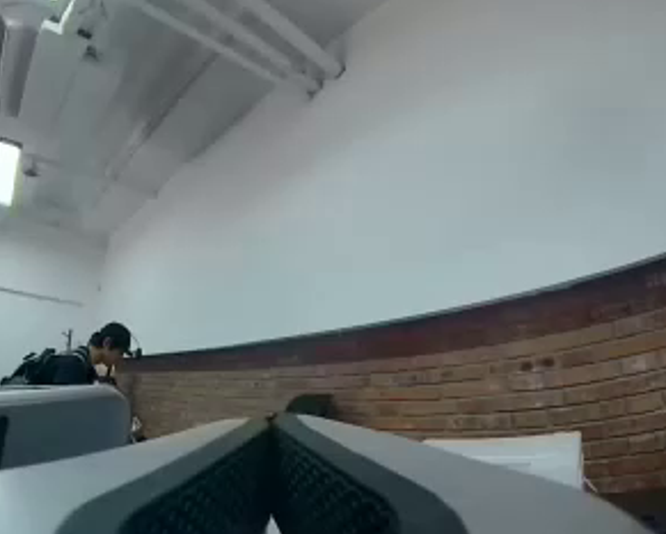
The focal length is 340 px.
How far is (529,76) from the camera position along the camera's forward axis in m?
1.117

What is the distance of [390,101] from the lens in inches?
59.37

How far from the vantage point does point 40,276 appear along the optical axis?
3.099m

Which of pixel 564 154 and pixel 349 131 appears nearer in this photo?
pixel 564 154

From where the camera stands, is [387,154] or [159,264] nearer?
[387,154]

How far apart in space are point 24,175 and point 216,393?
2.723m

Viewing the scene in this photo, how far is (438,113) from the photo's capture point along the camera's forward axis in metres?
1.341

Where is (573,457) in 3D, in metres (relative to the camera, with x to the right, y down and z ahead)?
(0.505, 0.390, 0.615)

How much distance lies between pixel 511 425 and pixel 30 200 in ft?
14.455

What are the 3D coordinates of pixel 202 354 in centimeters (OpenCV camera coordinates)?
(-90.6, 62.5, 228.9)

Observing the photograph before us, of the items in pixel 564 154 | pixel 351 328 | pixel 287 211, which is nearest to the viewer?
pixel 564 154

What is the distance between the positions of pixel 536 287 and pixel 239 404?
66.68 inches

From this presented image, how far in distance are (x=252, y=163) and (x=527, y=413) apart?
1.936 meters

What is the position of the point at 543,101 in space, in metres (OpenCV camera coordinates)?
(0.757, -0.563, 1.078)

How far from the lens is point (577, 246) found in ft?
3.169

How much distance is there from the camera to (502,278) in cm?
109.8

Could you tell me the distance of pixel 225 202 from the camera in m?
2.220

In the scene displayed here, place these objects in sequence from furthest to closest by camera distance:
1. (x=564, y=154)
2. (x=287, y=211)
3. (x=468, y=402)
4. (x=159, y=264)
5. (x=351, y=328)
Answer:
(x=159, y=264), (x=287, y=211), (x=351, y=328), (x=468, y=402), (x=564, y=154)

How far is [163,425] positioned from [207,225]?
65.82 inches

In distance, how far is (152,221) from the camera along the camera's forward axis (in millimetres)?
3044

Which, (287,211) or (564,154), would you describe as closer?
(564,154)

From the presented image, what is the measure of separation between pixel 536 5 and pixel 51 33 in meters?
2.200

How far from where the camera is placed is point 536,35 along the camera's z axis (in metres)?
1.106
